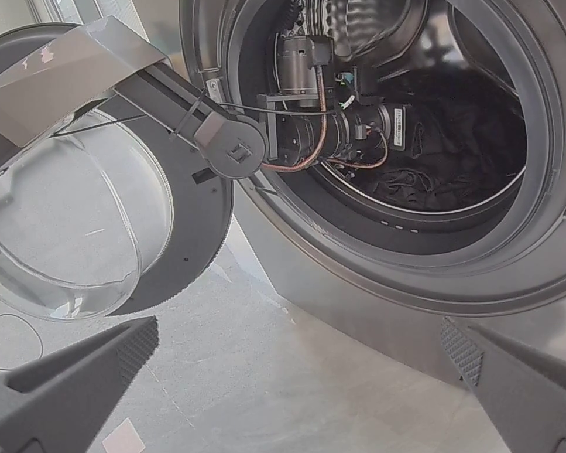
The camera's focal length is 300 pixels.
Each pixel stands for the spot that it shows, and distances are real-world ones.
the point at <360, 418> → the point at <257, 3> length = 606 millimeters
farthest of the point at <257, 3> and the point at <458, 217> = The point at <458, 217>
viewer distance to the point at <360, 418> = 486 millimeters
